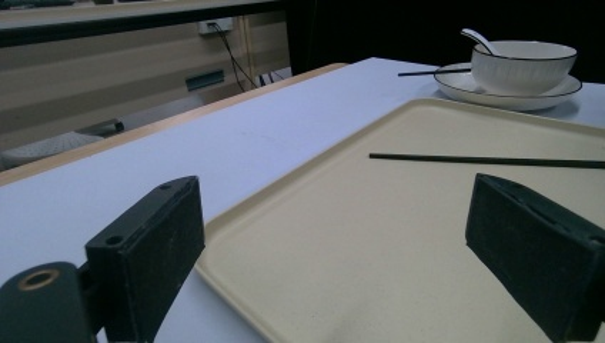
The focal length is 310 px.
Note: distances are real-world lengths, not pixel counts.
Query: Work out how far the spot at pixel x=156, y=135 is from the spot at pixel x=37, y=149.
Result: around 143.7 centimetres
Query: Of the spot at pixel x=207, y=176 and the spot at pixel x=37, y=149, which is a longer way from the camera?
Result: the spot at pixel x=37, y=149
Query: Which object has the greater depth, the spot at pixel x=241, y=66 or the spot at pixel x=114, y=217?
Result: the spot at pixel x=241, y=66
